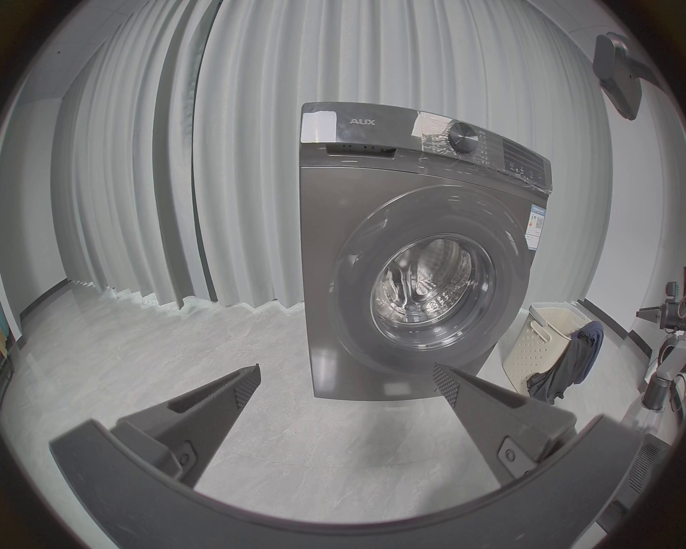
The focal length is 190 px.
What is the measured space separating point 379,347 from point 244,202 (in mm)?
887

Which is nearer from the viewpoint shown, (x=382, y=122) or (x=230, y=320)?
(x=382, y=122)

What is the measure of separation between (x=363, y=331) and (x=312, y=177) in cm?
33.8

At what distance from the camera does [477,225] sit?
0.995ft

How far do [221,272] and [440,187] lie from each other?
1121 mm

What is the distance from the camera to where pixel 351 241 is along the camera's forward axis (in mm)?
326

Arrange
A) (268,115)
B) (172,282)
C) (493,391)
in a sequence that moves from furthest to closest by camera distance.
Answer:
(172,282) → (268,115) → (493,391)

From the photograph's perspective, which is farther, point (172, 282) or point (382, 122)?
point (172, 282)

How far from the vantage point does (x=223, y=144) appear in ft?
2.289

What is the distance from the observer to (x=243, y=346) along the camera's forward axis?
810 mm

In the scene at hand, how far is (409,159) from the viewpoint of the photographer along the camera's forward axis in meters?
0.285

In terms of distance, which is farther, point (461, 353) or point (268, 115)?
point (268, 115)

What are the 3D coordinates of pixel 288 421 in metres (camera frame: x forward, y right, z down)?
(0.510, -0.182, 0.498)

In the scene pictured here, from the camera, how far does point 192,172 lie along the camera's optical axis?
2.370 ft

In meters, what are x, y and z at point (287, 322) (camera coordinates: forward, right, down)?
(1.002, -0.311, 0.275)

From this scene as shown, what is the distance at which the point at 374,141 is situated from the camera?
0.272 m

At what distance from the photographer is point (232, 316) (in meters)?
1.006

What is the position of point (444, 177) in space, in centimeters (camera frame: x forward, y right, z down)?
(29.4, 18.9, -17.9)

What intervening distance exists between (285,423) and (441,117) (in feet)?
2.975

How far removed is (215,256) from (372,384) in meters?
1.004

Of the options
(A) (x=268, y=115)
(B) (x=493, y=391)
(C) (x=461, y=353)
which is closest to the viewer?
(B) (x=493, y=391)

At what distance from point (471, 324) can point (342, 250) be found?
0.382 metres

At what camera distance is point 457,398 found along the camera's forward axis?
0.231ft
